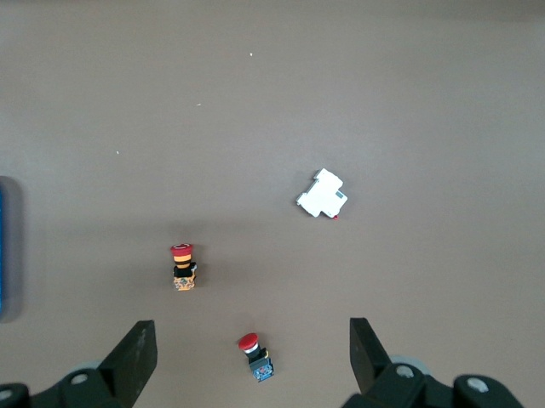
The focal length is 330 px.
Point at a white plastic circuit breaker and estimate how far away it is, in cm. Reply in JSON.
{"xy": [324, 199], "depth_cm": 56.2}
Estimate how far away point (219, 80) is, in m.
0.579
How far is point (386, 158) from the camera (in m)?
0.596
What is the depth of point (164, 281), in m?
0.596
